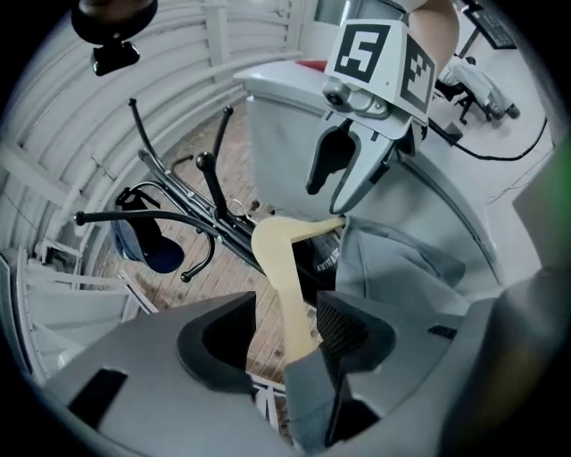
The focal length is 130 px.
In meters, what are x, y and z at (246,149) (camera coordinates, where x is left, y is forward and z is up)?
(0.298, 0.916, 0.574)

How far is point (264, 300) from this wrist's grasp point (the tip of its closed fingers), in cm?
59.9

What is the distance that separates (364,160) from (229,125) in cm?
136.5

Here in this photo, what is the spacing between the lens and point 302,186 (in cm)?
45.7

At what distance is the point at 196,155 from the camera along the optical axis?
2.812 ft

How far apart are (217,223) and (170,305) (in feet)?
2.418

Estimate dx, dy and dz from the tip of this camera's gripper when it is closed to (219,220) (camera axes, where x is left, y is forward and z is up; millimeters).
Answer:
(116, 94, 62)

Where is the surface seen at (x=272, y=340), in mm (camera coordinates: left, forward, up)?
(67, 541, -567)

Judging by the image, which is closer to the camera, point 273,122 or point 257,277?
point 273,122

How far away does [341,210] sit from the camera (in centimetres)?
16.2

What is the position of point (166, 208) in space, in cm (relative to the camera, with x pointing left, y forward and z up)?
(77.6, 70.0, 11.0)

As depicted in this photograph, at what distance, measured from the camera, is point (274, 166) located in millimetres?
433

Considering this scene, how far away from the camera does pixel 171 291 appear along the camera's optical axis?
550mm

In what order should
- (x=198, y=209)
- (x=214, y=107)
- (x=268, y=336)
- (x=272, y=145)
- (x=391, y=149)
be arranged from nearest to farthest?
(x=391, y=149) → (x=198, y=209) → (x=272, y=145) → (x=268, y=336) → (x=214, y=107)

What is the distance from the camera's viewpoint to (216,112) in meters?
1.082

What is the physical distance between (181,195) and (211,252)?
0.404ft

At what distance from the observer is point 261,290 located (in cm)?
62.1

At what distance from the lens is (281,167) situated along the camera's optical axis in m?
0.421

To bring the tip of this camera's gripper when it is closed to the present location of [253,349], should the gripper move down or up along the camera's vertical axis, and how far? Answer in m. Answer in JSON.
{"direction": "down", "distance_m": 0.560}

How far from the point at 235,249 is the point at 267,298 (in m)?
0.521

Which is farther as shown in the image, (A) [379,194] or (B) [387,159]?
(A) [379,194]

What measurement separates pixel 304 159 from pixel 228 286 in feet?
2.115

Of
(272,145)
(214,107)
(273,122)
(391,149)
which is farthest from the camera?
(214,107)

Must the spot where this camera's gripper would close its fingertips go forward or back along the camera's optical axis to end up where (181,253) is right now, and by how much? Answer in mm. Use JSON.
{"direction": "forward", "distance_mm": 140}

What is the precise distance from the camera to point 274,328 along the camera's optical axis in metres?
0.563

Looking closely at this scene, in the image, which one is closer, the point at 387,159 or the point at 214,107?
the point at 387,159

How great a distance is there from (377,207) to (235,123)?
1332 mm
